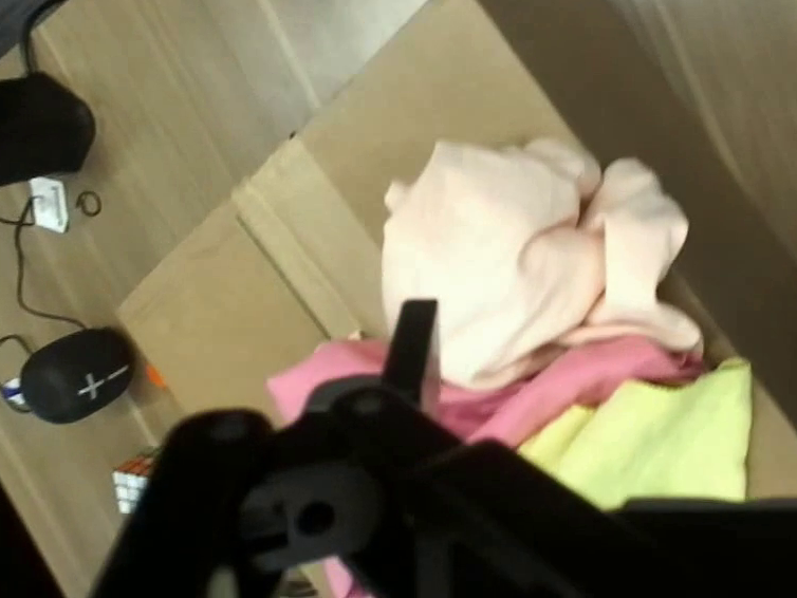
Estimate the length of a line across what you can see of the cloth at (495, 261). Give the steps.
Real size ≈ 14.5 cm
Edges: (382, 275), (684, 239)
Size in the image = √((684 - 382)² + (275 - 239)²) = 304 px
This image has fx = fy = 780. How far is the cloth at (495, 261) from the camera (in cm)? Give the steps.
Distance from the camera = focal length · real size / size in the image = 780 · 14.5 / 304 = 37.2 cm
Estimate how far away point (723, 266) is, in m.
0.457
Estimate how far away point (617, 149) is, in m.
0.433
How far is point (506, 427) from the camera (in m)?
0.377
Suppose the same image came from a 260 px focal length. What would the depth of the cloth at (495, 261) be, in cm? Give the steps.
Distance from the camera = focal length · real size / size in the image = 260 · 14.5 / 304 = 12.4 cm
